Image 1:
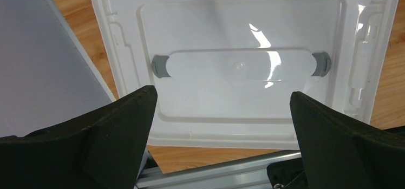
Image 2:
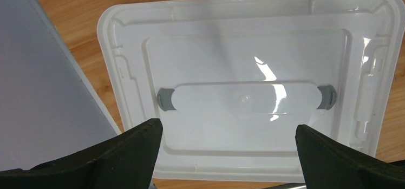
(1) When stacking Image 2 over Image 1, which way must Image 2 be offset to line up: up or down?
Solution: up
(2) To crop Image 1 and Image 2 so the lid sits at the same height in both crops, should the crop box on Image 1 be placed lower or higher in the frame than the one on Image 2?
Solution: higher
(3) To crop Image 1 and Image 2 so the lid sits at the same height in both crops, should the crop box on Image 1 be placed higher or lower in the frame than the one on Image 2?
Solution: higher
